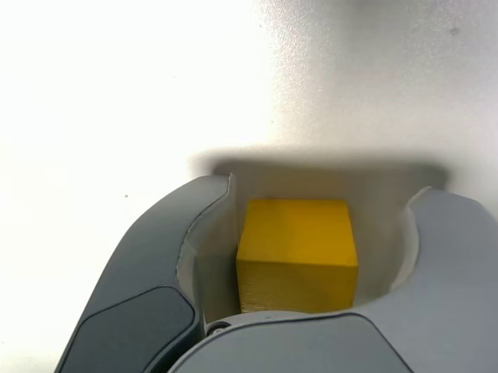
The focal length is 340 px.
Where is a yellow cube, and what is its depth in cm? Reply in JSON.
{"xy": [297, 251], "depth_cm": 11.5}
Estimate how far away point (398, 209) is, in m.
0.138
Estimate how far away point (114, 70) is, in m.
0.125
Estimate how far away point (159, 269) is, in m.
0.080
